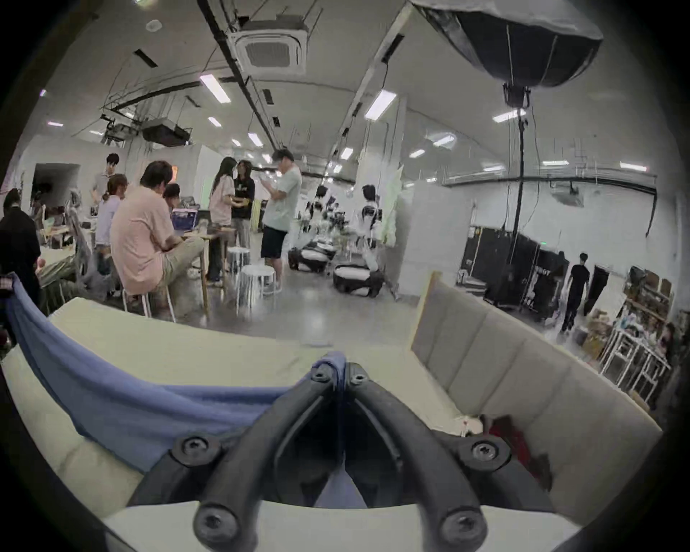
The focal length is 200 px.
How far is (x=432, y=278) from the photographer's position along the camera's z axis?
0.810 meters

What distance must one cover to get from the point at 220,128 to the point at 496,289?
341.63 inches

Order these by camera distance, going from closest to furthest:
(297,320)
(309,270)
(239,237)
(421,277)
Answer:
(297,320)
(239,237)
(421,277)
(309,270)

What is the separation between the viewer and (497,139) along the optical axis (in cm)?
440.6

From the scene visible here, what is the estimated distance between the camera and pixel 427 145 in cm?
545.8

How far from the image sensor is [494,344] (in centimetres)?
45.0

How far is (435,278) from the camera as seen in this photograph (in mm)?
797

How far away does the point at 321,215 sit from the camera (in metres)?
3.357

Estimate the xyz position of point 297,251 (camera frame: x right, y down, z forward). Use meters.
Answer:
(-0.818, -0.422, 3.462)

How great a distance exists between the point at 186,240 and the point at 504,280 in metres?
4.327

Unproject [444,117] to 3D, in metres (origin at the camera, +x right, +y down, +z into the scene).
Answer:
(3.047, -4.845, 4.534)

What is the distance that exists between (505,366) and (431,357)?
1.139 ft

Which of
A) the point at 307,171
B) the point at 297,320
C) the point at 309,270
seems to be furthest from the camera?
the point at 307,171

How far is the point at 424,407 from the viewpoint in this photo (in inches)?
21.13

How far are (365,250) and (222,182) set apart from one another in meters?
2.021

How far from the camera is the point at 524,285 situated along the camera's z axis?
2.954m

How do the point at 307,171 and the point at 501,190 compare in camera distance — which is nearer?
the point at 501,190

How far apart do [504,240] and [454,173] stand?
448.8 cm

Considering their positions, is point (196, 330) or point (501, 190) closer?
point (196, 330)

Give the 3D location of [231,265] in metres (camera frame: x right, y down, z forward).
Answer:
(-1.465, -0.134, 2.375)

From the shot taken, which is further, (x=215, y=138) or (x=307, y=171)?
(x=307, y=171)

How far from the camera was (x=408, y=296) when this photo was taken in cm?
299.6

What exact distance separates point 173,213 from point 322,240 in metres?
3.010
